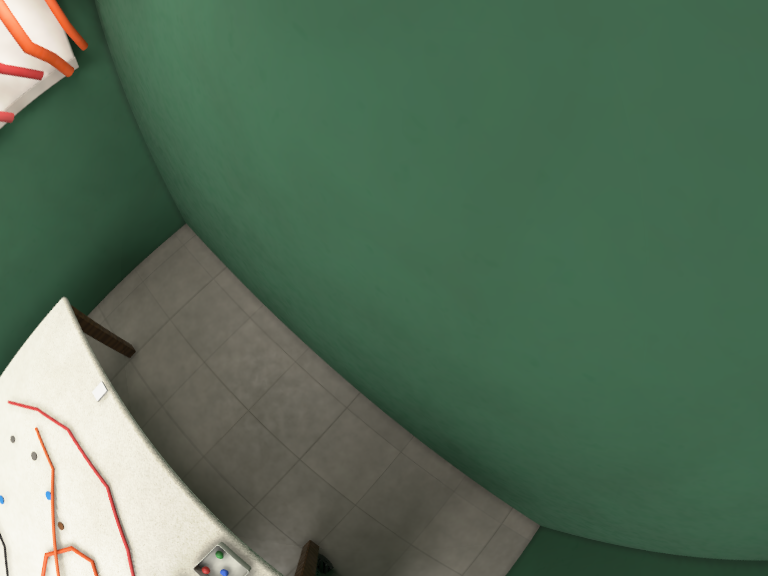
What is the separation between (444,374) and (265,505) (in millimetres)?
1419

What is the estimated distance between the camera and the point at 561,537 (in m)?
1.34

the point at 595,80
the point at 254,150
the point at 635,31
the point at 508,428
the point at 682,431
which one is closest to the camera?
the point at 635,31

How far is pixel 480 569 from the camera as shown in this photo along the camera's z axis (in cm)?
143.9

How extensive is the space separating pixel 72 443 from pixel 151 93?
138.9cm

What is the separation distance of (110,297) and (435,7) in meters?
2.58

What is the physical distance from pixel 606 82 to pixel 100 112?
195.9 cm

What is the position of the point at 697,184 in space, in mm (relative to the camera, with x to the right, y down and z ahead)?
(262, -87, 183)

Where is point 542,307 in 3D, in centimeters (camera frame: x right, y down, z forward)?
(21.9, 2.7, 42.7)

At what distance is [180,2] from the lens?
419 mm

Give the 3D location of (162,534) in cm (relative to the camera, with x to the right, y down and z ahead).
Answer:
(-78.0, 86.8, 76.7)

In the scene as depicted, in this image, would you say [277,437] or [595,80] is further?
[277,437]

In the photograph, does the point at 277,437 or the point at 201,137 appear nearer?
the point at 201,137

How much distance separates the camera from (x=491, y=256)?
431 millimetres

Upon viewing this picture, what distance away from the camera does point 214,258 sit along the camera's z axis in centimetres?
208.4

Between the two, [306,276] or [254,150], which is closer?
[254,150]

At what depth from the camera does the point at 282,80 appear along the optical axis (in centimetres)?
44.0

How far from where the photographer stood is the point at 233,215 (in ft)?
3.68

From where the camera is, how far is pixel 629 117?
196 millimetres

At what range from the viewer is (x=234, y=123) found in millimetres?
637

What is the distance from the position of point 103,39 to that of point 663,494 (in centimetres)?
254.4

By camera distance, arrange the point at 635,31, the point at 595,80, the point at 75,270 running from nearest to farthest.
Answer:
1. the point at 635,31
2. the point at 595,80
3. the point at 75,270

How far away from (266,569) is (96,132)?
6.795 ft
